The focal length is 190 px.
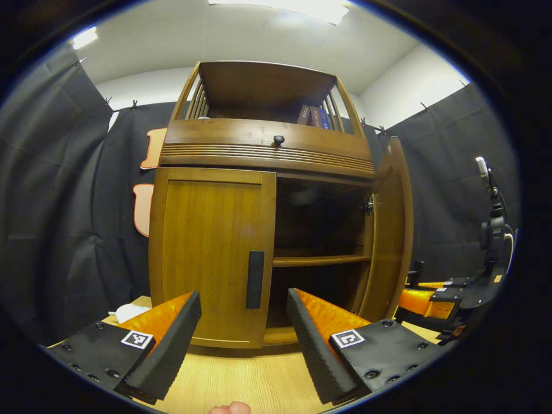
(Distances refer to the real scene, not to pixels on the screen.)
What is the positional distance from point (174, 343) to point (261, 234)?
323mm

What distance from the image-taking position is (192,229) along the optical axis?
1.149 ft

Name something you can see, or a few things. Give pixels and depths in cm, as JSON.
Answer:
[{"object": "black handle", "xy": [255, 279], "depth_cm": 33.4}, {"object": "shelf", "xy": [319, 260], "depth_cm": 41.3}, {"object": "wooden shoe cabinet", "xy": [268, 152], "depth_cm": 40.6}]

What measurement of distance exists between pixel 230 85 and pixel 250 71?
0.135m

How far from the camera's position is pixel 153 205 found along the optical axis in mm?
332

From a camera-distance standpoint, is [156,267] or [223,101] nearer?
[156,267]

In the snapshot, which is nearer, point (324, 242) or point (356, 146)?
point (356, 146)

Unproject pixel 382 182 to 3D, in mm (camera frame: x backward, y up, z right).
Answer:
(-419, 71, 281)

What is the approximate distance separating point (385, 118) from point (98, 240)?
267.8cm

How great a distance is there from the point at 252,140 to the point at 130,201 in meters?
0.795

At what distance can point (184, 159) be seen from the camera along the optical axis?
0.363m

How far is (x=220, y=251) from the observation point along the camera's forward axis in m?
0.359

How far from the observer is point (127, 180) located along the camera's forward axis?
0.750m

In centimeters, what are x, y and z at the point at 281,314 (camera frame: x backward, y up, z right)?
(-56.7, -44.4, 3.8)

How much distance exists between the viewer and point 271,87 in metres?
0.662

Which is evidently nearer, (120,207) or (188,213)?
(188,213)

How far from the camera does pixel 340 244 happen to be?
60.1cm

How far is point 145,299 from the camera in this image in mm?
597
